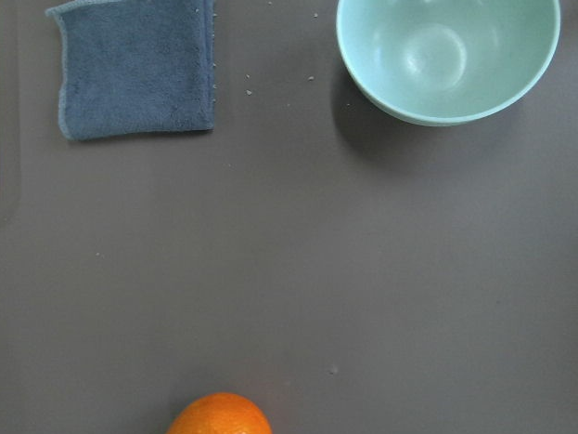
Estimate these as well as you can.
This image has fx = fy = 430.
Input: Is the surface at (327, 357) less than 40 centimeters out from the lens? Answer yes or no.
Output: Yes
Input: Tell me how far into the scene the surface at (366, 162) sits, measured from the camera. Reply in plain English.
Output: From the viewpoint of this photo, the surface at (366, 162) is 32.1 centimeters away.
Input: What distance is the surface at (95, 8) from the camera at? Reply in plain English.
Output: Measured from the camera, the surface at (95, 8) is 35.1 centimeters away.
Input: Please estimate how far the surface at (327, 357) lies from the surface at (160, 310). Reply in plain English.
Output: As the crow flies, the surface at (327, 357) to the surface at (160, 310) is 13.1 centimeters.
